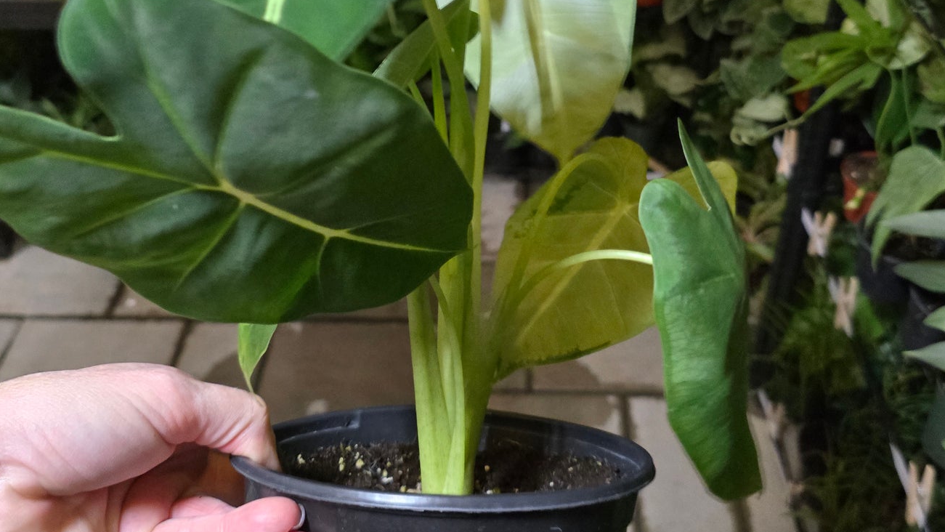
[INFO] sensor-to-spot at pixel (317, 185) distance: 41.1 cm
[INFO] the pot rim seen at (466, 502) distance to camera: 49.6 cm
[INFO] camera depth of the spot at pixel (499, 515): 49.8 cm
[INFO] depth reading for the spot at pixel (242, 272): 44.4 cm
